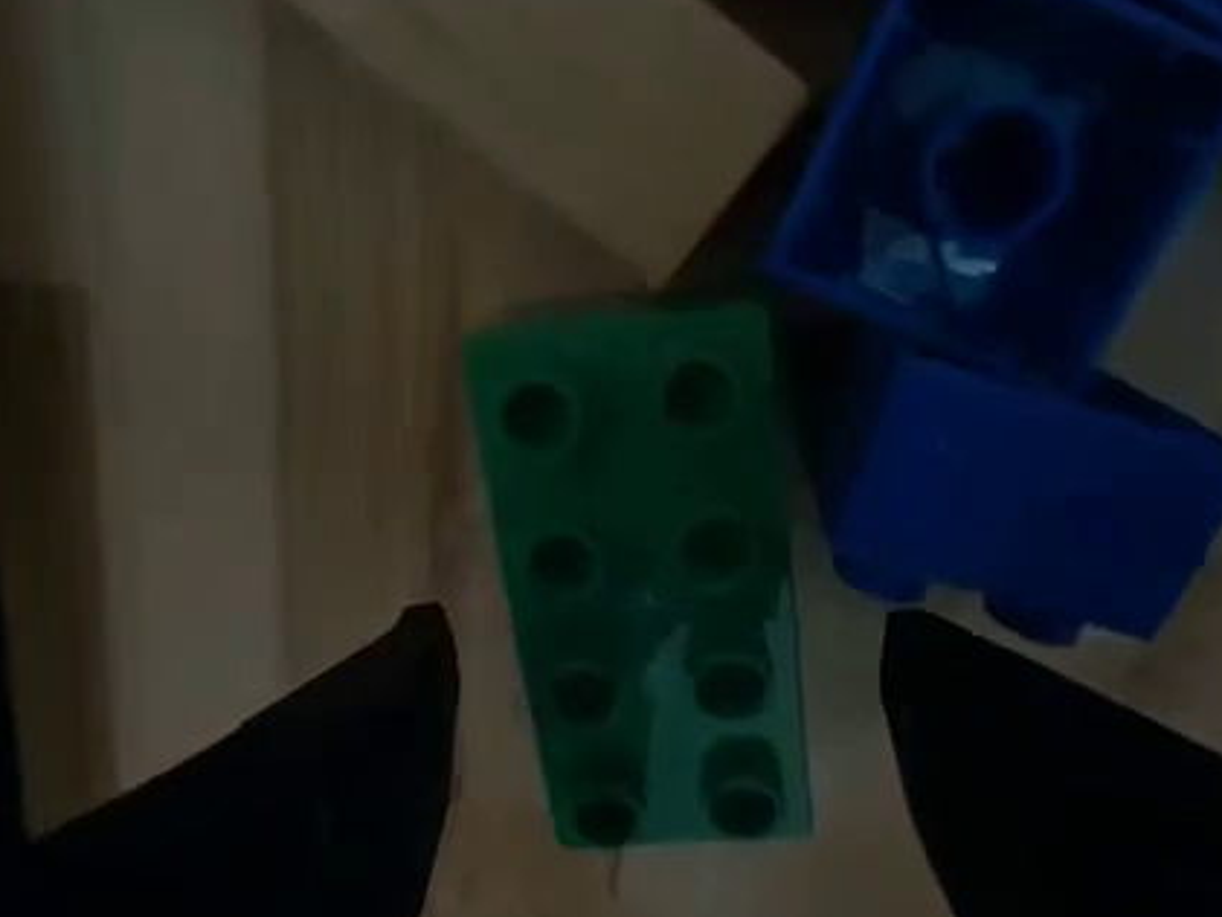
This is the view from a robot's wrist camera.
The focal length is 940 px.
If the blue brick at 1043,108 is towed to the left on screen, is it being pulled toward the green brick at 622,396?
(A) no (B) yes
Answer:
(B)
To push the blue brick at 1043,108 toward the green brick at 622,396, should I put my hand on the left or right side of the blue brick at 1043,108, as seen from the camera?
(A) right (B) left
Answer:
(A)
